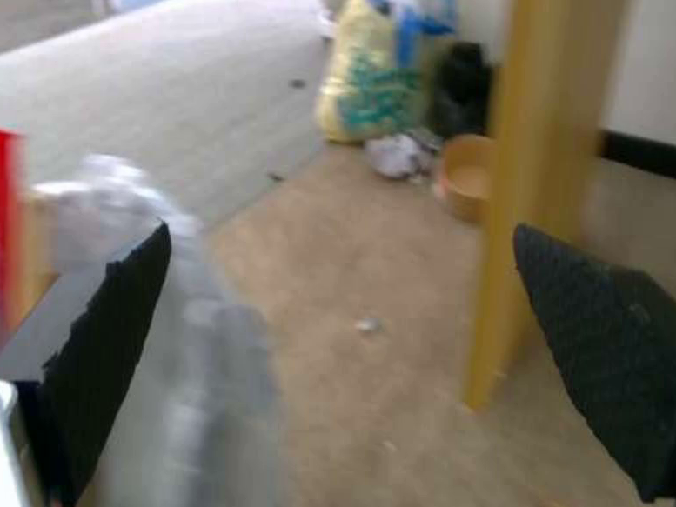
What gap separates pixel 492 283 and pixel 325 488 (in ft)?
0.868

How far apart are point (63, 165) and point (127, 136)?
0.191 m

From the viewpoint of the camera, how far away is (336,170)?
1.022 m

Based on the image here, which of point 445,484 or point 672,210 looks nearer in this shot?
point 445,484

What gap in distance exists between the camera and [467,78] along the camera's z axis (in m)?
0.943

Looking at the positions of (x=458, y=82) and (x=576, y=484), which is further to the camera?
(x=458, y=82)

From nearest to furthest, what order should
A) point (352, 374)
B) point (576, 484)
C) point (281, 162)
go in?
point (576, 484) → point (352, 374) → point (281, 162)

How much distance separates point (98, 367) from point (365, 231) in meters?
0.769

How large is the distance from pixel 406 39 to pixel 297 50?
0.896 metres

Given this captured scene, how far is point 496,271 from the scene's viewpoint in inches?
18.60

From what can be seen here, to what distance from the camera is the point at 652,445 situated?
82 millimetres

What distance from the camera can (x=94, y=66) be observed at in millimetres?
1785

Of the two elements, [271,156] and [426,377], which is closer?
[426,377]

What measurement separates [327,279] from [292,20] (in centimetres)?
160.8

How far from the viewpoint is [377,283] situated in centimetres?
74.2

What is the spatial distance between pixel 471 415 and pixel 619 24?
440mm

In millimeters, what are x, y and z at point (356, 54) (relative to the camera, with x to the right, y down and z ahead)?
(42, -360, 1013)

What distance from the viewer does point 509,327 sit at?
555 millimetres

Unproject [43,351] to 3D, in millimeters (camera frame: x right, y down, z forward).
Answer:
(-53, 13, 73)

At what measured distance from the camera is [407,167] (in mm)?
955

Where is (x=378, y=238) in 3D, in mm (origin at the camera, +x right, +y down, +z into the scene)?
(78, -22, 829)

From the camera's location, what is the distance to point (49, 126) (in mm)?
1357

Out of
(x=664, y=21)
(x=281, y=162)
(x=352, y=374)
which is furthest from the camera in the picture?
(x=281, y=162)
